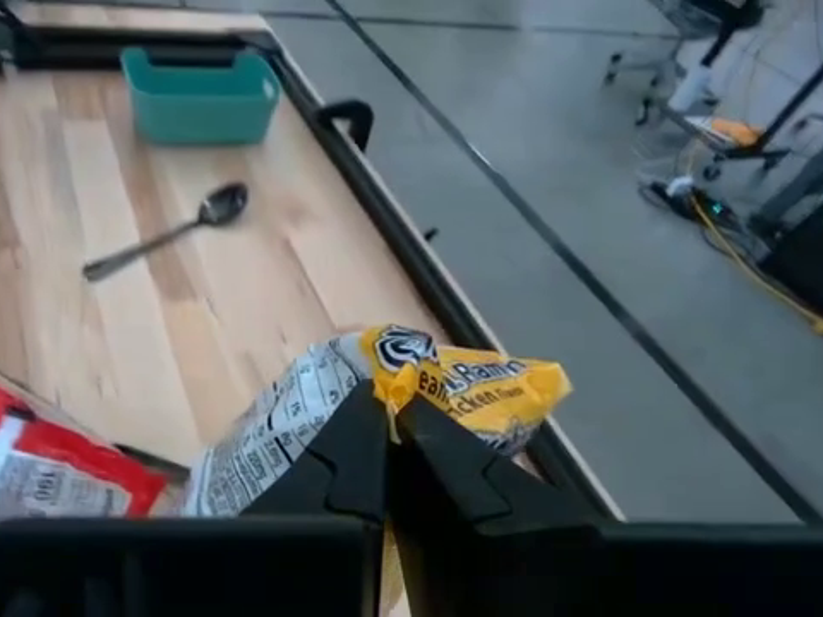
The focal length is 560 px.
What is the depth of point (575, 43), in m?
3.899
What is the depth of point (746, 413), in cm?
176.9
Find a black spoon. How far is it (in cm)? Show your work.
Location: (225, 203)
Endpoints: (91, 281), (247, 191)
Apparent size = √((247 − 91)² + (281 − 191)²) = 180 px
True size ≈ 16.4 cm
Distance = focal length × true size / apparent size = 560 × 16.4 / 180 = 51.0 cm
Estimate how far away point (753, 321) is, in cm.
212.2
